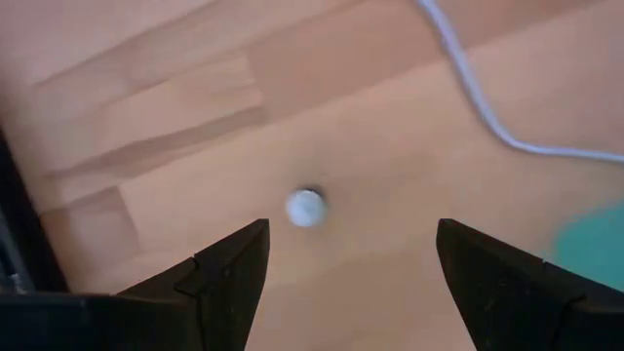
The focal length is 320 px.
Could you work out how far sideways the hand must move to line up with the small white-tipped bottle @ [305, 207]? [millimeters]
15mm left.
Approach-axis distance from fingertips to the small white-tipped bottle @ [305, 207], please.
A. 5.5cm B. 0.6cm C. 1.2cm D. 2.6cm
A
